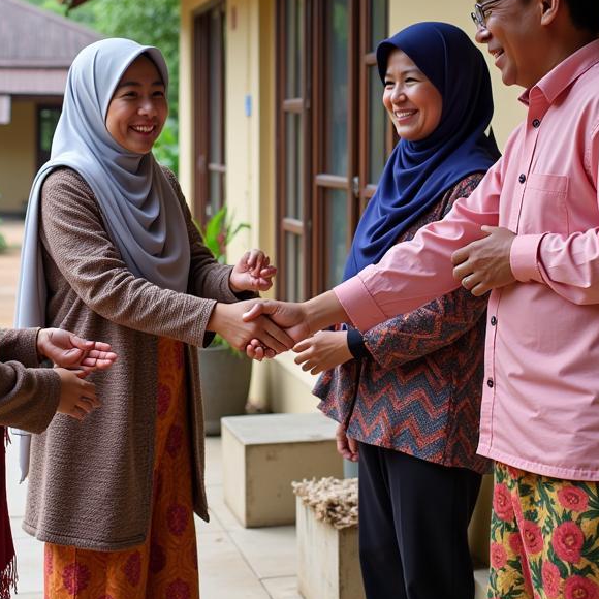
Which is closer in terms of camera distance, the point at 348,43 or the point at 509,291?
the point at 509,291

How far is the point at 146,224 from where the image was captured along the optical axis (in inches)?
123

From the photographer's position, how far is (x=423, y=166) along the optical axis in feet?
10.2

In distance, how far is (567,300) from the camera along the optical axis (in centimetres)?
238

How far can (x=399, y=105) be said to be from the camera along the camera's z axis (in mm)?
3118

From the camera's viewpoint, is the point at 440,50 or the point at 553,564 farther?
the point at 440,50

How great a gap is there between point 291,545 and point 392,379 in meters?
2.23

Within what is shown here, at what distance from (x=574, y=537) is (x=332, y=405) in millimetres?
1103

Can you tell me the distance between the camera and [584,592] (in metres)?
2.35

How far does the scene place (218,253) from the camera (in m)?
7.87

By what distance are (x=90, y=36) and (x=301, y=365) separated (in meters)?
27.9

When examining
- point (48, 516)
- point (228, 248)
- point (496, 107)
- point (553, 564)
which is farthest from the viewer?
point (228, 248)

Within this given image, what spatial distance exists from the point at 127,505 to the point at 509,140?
1267 millimetres

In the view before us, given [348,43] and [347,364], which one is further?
[348,43]

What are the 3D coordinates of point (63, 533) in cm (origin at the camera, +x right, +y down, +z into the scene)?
(-58, 58, 299)

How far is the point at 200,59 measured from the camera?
10975 millimetres

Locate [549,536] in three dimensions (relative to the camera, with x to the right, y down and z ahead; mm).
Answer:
(491, 465, 2411)

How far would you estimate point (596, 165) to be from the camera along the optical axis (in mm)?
2348

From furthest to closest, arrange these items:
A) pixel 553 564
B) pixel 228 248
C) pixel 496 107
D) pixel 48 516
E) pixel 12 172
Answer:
1. pixel 12 172
2. pixel 228 248
3. pixel 496 107
4. pixel 48 516
5. pixel 553 564

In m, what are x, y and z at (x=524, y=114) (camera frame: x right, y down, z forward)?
(0.73, -0.60, 3.99)

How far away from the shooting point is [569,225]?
2.42 meters

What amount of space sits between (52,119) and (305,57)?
24197 millimetres

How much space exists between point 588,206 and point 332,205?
169 inches
